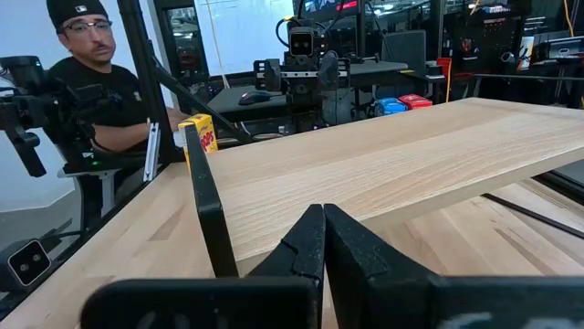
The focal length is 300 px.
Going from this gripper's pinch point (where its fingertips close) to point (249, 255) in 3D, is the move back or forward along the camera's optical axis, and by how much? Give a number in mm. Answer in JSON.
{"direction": "forward", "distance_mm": 49}

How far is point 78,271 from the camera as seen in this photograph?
0.43 metres

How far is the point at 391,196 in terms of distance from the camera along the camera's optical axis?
21.0 cm

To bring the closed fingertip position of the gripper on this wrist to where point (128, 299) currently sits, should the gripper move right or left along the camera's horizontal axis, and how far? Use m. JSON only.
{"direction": "left", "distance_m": 0.031}

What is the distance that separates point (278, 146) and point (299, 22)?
0.39 metres

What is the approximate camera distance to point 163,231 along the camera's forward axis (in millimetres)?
514

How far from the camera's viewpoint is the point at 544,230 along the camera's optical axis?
0.37 m

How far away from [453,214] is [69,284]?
21.93 inches

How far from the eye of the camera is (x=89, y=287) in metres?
0.40

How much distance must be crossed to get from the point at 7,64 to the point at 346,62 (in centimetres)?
66.3

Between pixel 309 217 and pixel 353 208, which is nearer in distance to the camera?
pixel 309 217

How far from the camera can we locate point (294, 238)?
77 mm

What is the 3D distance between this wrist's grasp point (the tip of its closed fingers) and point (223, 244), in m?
0.06

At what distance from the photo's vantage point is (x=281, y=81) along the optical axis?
0.58 metres

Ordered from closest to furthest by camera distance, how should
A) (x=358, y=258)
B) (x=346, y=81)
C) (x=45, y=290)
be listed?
1. (x=358, y=258)
2. (x=45, y=290)
3. (x=346, y=81)

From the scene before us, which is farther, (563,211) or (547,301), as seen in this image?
(563,211)

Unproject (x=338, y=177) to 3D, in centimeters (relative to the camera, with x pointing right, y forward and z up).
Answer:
(3.2, 24.2, -1.1)

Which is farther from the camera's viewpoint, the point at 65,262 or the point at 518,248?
the point at 65,262

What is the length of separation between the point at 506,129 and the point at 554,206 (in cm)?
21.0

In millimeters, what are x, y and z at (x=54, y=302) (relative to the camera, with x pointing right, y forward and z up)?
(-319, 381, -179)

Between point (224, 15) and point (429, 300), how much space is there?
3.27 metres

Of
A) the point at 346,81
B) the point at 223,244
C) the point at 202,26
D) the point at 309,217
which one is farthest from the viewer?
the point at 202,26

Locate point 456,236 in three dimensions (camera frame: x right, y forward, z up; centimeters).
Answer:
(20.7, 39.0, -9.5)

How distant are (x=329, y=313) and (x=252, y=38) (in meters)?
3.05

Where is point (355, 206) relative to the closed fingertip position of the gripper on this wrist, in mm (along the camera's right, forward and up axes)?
(27, 89, -10)

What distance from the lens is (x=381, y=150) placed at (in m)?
0.29

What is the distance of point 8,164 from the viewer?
73.65 inches
